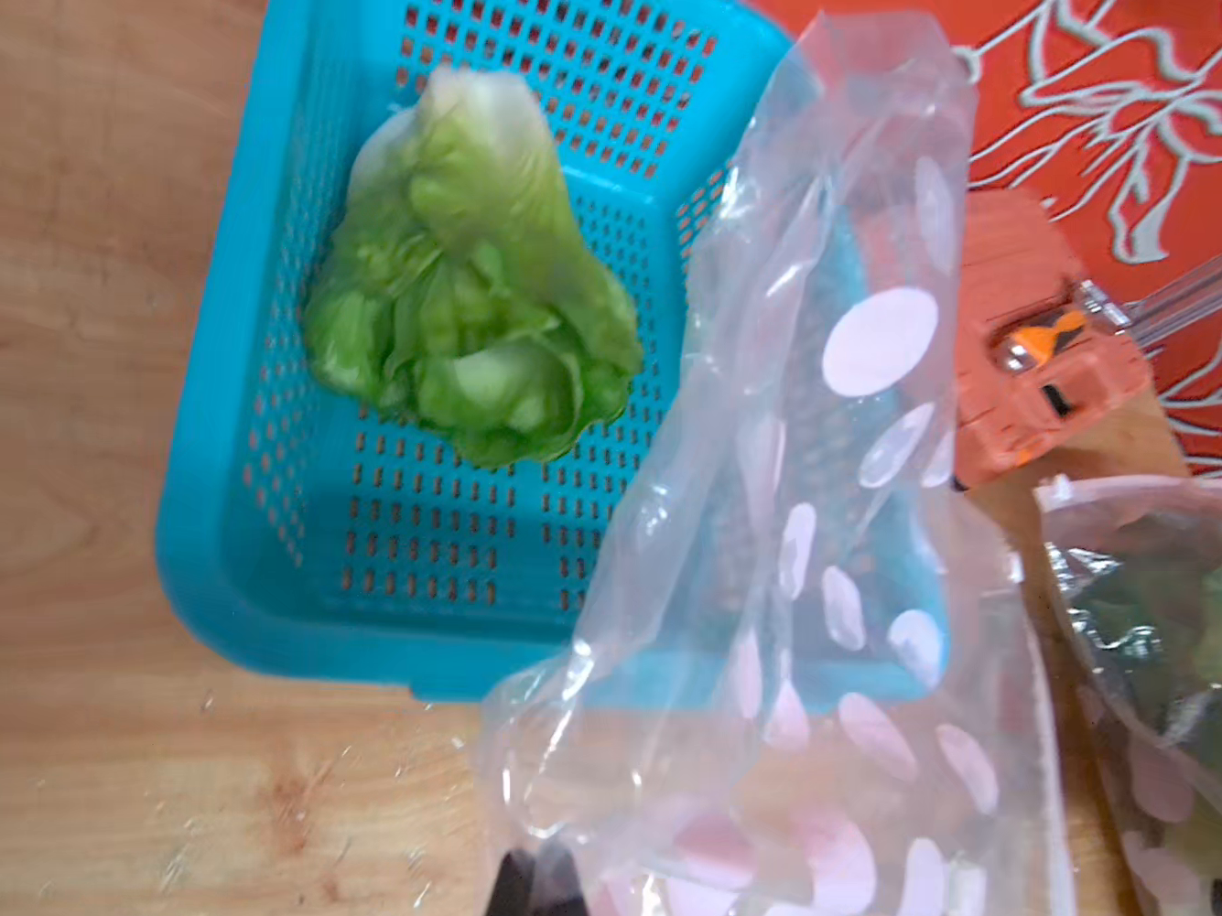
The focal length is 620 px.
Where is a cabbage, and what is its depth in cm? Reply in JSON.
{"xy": [466, 310], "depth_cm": 21.9}
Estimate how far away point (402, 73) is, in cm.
33.3
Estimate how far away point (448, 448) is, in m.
0.291
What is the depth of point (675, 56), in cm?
34.3
